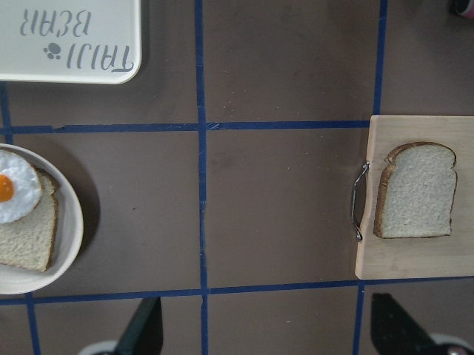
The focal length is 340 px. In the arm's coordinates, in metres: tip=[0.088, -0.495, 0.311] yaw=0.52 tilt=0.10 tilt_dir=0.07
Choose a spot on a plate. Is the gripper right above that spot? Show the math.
Plate: pixel (17, 280)
Going straight down, the gripper lands at: (227, 185)
Gap right in the image ≈ -0.288 m
Gap up in the image ≈ -0.119 m
Image right, in the arm's axes = (cos(yaw), sin(yaw)) = (cos(0.52), sin(0.52)) = (0.868, 0.497)
Image up, in the arm's axes = (-sin(yaw), cos(yaw)) = (-0.497, 0.868)
Move = gap right · image right + gap up · image up = -0.288 · (0.868, 0.497) + (-0.119) · (-0.497, 0.868) = (-0.191, -0.246) m
New position = tip + move = (0.088, -0.495) + (-0.191, -0.246) = (-0.103, -0.741) m
Length of the move = √((-0.191)² + (-0.246)²) = 0.311 m
Lined up (within 0.02 m)? 0.311 ≥ 0.02, so no
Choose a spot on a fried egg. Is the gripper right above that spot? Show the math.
Fried egg: pixel (20, 186)
Going straight down, the gripper lands at: (227, 185)
Gap right in the image ≈ -0.256 m
Gap up in the image ≈ 0.013 m
Image right, in the arm's axes = (cos(yaw), sin(yaw)) = (cos(0.52), sin(0.52)) = (0.868, 0.497)
Image up, in the arm's axes = (-sin(yaw), cos(yaw)) = (-0.497, 0.868)
Move = gap right · image right + gap up · image up = -0.256 · (0.868, 0.497) + 0.013 · (-0.497, 0.868) = (-0.229, -0.116) m
New position = tip + move = (0.088, -0.495) + (-0.229, -0.116) = (-0.141, -0.611) m
Length of the move = √((-0.229)² + (-0.116)²) = 0.257 m
Lined up (within 0.02 m)? 0.257 ≥ 0.02, so no
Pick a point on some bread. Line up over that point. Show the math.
Bread: pixel (418, 179)
Going straight down, the gripper lands at: (227, 185)
Gap right in the image ≈ 0.257 m
Gap up in the image ≈ 0.003 m
Image right, in the arm's axes = (cos(yaw), sin(yaw)) = (cos(0.52), sin(0.52)) = (0.868, 0.497)
Image up, in the arm's axes = (-sin(yaw), cos(yaw)) = (-0.497, 0.868)
Move = gap right · image right + gap up · image up = 0.257 · (0.868, 0.497) + 0.003 · (-0.497, 0.868) = (0.222, 0.130) m
New position = tip + move = (0.088, -0.495) + (0.222, 0.130) = (0.310, -0.365) m
Length of the move = √(0.222² + 0.130²) = 0.257 m
Lined up to begin with (within 0.02 m)? 0.257 ≥ 0.02, so no
